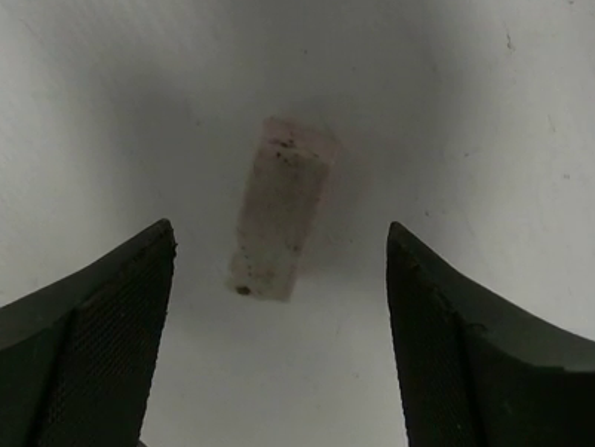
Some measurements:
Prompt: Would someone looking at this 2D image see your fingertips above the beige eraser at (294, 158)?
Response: No.

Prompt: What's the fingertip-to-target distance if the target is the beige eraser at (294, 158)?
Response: Around 2.2 centimetres.

